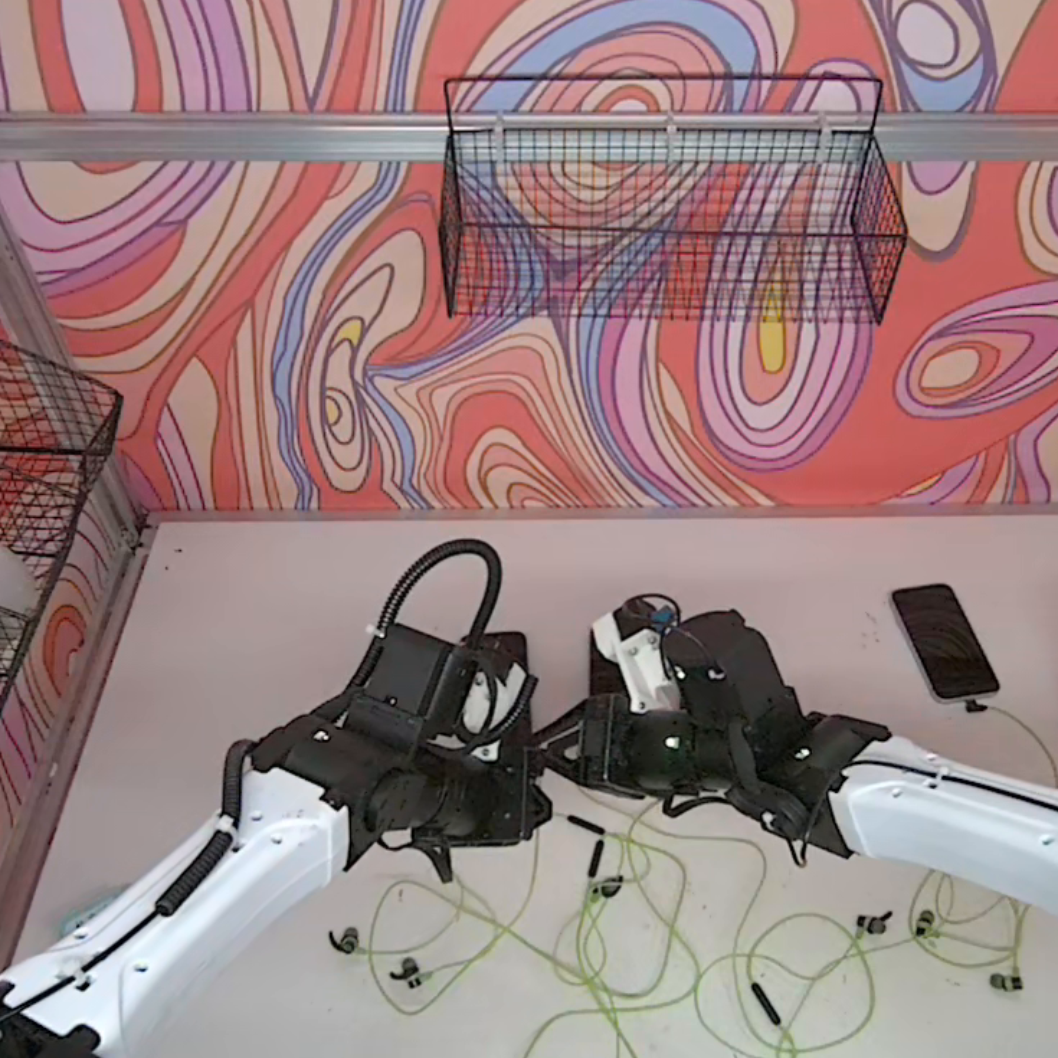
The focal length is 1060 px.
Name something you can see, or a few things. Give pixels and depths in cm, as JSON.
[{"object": "green earphone cable", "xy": [747, 952], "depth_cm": 89.9}, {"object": "green earphone cable", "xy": [1004, 973], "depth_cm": 88.6}]
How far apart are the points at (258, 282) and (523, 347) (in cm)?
26.9
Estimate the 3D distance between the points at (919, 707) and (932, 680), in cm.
3.4
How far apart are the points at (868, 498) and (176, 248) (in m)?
0.800
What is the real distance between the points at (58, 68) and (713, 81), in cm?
55.0
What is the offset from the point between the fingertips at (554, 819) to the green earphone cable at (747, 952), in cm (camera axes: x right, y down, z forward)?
16.2, 12.7, 7.3
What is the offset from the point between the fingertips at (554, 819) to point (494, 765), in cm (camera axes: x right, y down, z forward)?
-4.1, -5.4, -7.7
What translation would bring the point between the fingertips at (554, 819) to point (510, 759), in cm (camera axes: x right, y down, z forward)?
-2.9, -5.9, -8.3
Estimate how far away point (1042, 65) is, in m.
0.886
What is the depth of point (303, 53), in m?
0.879
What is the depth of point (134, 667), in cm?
111.8
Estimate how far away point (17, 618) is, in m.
0.724
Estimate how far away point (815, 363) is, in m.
1.118
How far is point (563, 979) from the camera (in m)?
0.882
